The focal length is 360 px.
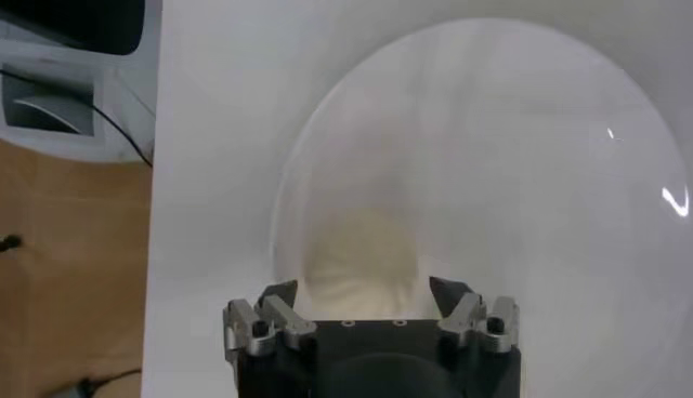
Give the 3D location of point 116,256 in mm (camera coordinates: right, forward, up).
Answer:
(-662, 1004, -146)

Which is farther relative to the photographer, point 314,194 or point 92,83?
point 92,83

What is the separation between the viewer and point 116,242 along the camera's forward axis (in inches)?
39.47

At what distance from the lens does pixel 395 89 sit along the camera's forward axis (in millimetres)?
244

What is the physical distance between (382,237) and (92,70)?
78.3cm

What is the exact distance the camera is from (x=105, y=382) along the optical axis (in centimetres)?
101.5

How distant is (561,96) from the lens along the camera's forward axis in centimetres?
26.0

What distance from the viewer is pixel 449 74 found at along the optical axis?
24.8cm

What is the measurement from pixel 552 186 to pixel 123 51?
0.81m

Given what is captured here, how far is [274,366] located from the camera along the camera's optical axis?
0.451 feet

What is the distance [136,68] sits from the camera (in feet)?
2.40

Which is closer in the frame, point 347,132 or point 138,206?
point 347,132

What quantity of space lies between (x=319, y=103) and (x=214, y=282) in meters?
0.15

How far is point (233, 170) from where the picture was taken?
9.92 inches

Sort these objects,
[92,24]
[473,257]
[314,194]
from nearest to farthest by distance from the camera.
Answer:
[314,194] → [473,257] → [92,24]

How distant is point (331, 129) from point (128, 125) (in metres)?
0.71

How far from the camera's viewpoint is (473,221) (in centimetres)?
26.6

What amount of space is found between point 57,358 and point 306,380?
1.24m

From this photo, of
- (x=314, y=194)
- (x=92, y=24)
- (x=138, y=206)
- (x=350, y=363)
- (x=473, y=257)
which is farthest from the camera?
(x=138, y=206)

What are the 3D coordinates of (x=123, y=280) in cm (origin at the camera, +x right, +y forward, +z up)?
(-64.3, 100.9, -21.4)

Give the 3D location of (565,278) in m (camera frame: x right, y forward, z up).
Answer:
(0.168, 0.275, -0.057)

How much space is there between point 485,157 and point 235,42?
19.7cm
